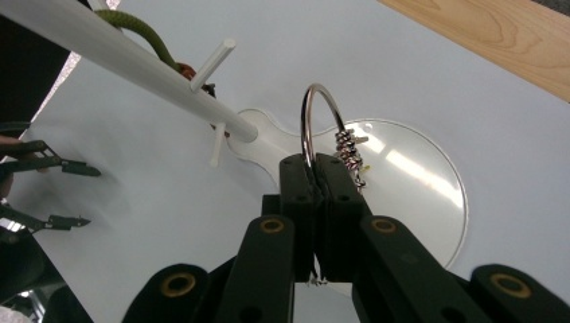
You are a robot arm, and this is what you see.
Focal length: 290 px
Prompt: which is deeper the post at (127, 63) or the point at (166, 70)
Response: The point at (166, 70) is further.

Prompt: How much more remote from the camera is the point at (96, 166) than the point at (403, 176)?
Response: The point at (96, 166) sits 11.8cm further back.

Prompt: What depth would a depth sensor at the camera report for the point at (386, 90)?
Response: That's 29.8cm.

Prompt: What's the straight distance from the point at (96, 166) over to the point at (403, 176)?
Response: Estimated: 38.4cm.

Prompt: Checking: how far is the point at (225, 232) from my camera right now?
Response: 32.6cm, roughly.

Prompt: Depth-wise, the point at (245, 31) or the point at (496, 242): which comes first?
Response: The point at (496, 242), I think.

Prompt: The post at (127, 63) to the point at (496, 242), how far?
Response: Just about 31.0cm.

